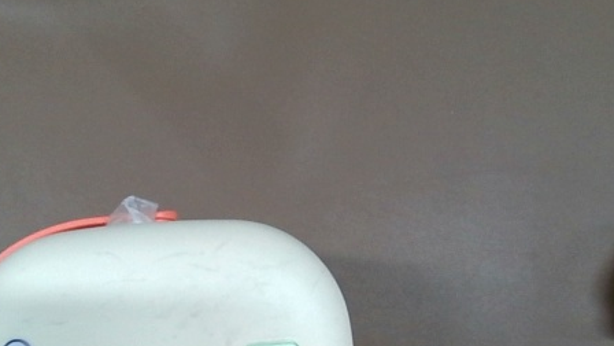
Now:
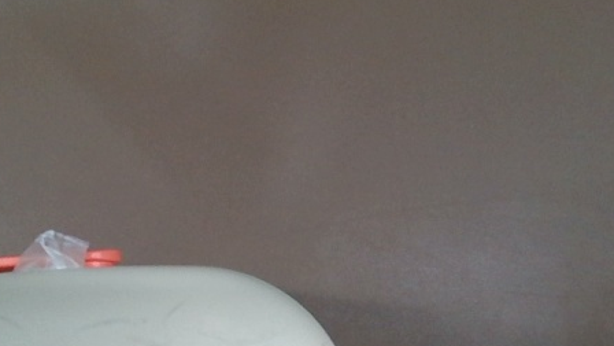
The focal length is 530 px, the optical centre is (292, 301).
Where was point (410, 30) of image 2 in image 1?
[399, 34]
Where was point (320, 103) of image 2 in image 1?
[325, 97]
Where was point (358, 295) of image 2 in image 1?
[359, 255]
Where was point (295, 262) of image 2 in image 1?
[307, 229]
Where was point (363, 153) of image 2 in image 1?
[362, 137]
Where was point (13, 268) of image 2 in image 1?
[105, 223]
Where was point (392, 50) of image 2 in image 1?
[384, 51]
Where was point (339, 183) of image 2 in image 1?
[342, 163]
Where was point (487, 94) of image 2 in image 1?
[465, 85]
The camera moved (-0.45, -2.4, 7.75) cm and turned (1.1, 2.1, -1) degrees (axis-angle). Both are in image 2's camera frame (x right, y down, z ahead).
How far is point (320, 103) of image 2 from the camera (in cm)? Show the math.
Match in image 1: (325, 97)
Lens distortion: small
With the camera's turn undone = (325, 97) rotated by (-1.1, -2.1, 1) degrees = (309, 109)
Shift in x = 309 - 320 = -11 px
Pixels from centre = 309 - 292 = 17 px
Depth = (focal length * move right - pixels from centre * move ahead) / shift = (530 * (-0.45) - 17 * 7.75) / (-11) = (-238.5 - 131.75) / (-11) = -370.25 / (-11) = 33.7 cm
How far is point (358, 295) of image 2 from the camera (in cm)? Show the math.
Match in image 1: (359, 255)
Lens distortion: small
With the camera's turn undone = (359, 255) rotated by (-1.1, -2.1, 1) degrees = (340, 266)
Shift in y = 266 - 295 = -29 px
Pixels from centre = 266 - 301 = -35 px
Depth = (focal length * move down - pixels from centre * move ahead) / shift = (530 * (-2.4) - (-35) * 7.75) / (-29) = (-1272 - (-271.25)) / (-29) = -1000.75 / (-29) = 34.5 cm
